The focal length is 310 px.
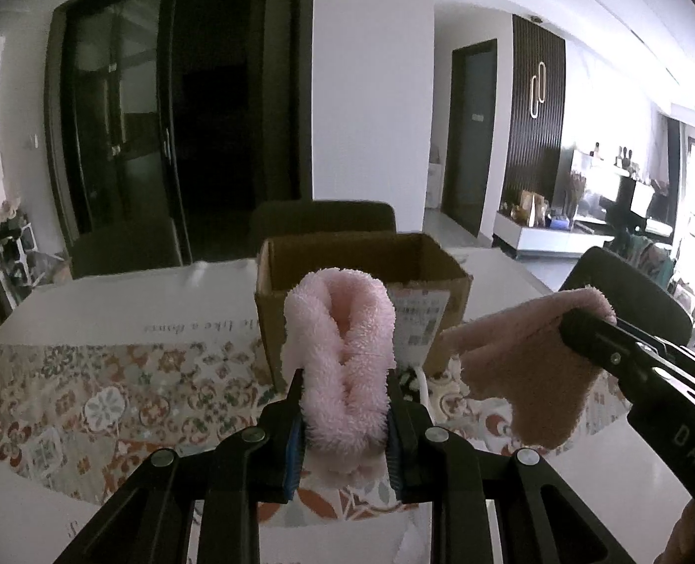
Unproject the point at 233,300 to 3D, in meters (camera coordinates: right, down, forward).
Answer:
(-0.217, 0.033, 0.554)

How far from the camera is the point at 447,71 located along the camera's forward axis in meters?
2.882

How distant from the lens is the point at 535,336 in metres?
0.124

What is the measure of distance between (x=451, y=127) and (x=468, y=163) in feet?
1.925

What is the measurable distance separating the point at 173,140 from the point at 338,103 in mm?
873

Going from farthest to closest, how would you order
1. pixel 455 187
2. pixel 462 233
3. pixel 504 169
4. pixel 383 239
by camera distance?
pixel 455 187 → pixel 462 233 → pixel 504 169 → pixel 383 239

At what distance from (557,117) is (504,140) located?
0.697 m

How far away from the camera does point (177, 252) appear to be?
714mm

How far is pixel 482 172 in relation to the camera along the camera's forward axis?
2.800 metres

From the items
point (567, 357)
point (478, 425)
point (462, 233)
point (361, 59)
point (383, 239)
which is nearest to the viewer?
point (567, 357)

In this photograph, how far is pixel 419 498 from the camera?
0.209 feet

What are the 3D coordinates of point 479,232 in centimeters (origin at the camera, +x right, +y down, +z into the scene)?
(136.4, -52.3, 293.8)

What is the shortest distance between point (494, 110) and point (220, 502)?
128.07 inches

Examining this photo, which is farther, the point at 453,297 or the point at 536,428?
the point at 453,297

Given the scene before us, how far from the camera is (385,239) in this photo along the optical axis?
0.437 meters

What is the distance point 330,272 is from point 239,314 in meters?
0.425

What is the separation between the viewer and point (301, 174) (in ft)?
4.617

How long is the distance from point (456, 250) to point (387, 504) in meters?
0.658

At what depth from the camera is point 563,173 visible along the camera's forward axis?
2.375 metres

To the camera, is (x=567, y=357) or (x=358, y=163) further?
(x=358, y=163)

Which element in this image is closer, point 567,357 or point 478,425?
point 567,357

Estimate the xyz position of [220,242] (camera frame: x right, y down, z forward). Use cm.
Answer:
(-74.0, -23.6, 166.5)

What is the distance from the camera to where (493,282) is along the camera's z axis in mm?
630
